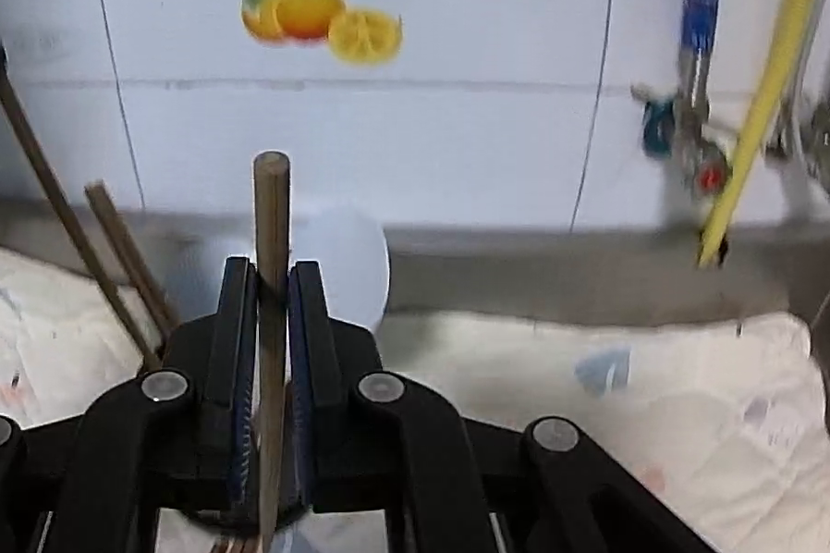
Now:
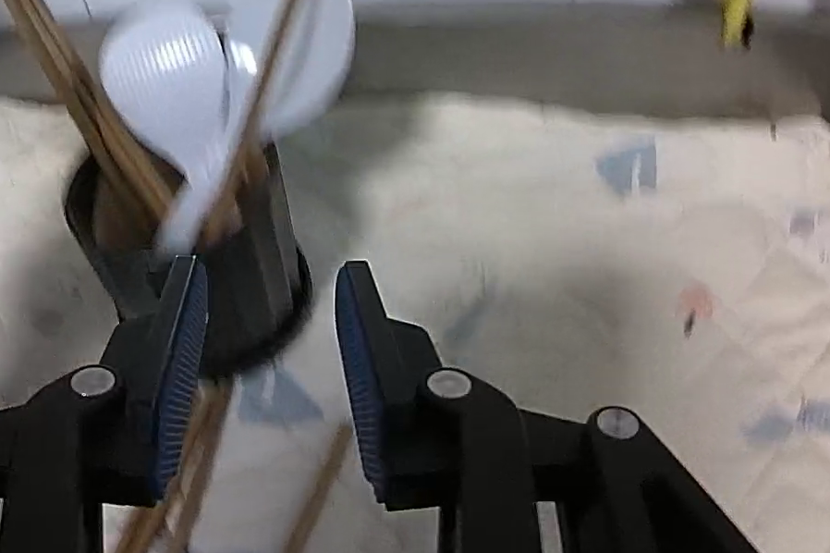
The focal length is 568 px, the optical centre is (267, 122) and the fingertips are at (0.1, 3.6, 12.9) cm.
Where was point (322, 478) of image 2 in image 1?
out of view
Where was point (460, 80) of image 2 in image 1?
[466, 301]
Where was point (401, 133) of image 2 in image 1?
[415, 340]
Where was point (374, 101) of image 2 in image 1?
[394, 315]
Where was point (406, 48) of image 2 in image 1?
[423, 274]
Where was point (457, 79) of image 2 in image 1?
[464, 300]
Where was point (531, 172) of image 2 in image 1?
[521, 375]
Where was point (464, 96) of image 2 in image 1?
[469, 314]
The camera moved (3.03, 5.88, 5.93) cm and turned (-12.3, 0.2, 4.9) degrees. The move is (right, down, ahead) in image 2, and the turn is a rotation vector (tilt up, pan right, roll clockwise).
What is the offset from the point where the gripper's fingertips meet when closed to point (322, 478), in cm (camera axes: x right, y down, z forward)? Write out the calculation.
Match in image 1: out of view, so can't triangulate
Depth ≈ 23.0 cm
Right of the camera ≈ 2.6 cm
Down from the camera ≈ 16.9 cm
Offset = (right, down, depth) - fingertips = (2.6, 16.9, 23.0) - (0.1, 3.6, 12.9) = (2.5, 13.3, 10.1) cm
Would closing now pinch that exact spot? no
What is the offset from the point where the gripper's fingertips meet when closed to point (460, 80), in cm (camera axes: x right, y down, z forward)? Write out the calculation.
Match in image 1: (466, 301)
Lens distortion: too large to triangulate
Depth ≈ 34.3 cm
Right of the camera ≈ 12.2 cm
Down from the camera ≈ -2.6 cm
Offset = (right, down, depth) - fingertips = (12.2, -2.6, 34.3) - (0.1, 3.6, 12.9) = (12.1, -6.2, 21.4) cm
Would closing now pinch that exact spot? no
